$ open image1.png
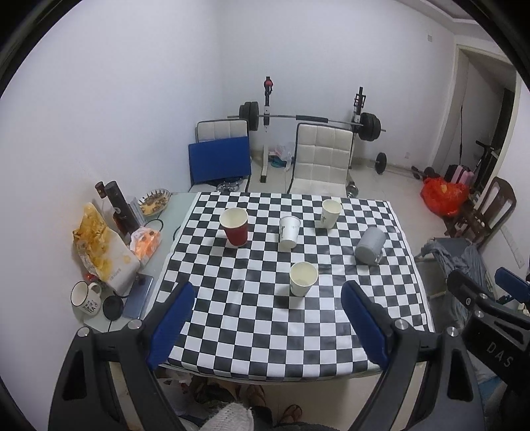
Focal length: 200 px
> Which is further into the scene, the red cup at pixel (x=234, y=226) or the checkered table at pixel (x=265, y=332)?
The red cup
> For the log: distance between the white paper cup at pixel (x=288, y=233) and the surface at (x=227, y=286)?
Around 25.6 centimetres
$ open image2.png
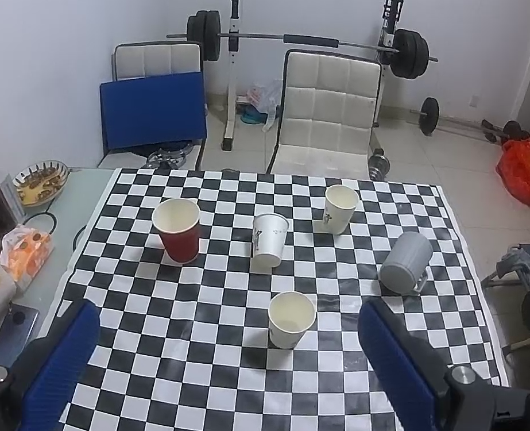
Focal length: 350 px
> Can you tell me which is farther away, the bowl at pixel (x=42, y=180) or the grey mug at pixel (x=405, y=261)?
The bowl
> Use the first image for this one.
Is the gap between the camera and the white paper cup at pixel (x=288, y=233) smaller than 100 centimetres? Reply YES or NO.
YES
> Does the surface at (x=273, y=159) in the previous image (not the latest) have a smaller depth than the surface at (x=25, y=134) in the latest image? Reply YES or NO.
NO
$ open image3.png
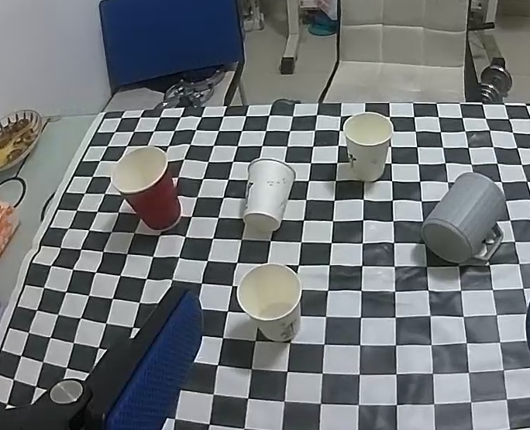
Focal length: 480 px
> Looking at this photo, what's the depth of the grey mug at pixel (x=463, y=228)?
Around 57.4 centimetres
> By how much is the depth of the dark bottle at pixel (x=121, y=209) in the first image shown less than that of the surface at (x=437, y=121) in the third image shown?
21.3 centimetres
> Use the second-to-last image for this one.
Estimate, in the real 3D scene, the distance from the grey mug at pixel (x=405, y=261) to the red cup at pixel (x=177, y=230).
Around 43.8 centimetres
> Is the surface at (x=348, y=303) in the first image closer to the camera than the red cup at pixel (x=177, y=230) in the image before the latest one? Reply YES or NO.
YES
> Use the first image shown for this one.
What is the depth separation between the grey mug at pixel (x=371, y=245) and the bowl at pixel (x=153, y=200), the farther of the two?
Around 28.0 centimetres
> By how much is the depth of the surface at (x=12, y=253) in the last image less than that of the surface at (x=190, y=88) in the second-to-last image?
64.1 centimetres
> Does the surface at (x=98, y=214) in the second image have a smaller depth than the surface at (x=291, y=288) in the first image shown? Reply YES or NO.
NO
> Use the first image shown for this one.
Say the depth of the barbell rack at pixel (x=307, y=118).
Around 193.5 centimetres
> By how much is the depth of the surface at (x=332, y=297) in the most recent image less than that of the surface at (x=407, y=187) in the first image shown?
165.0 centimetres
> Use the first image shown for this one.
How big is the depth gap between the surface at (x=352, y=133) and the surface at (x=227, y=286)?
Around 66.4 centimetres
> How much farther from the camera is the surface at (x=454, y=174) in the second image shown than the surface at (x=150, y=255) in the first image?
161.0 centimetres
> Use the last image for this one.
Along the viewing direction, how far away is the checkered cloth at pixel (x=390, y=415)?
Around 51.6 centimetres
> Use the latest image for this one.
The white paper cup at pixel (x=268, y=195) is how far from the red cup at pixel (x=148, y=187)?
Around 17.2 centimetres
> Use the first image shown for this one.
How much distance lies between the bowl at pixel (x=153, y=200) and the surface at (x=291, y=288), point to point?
Around 73.2 centimetres
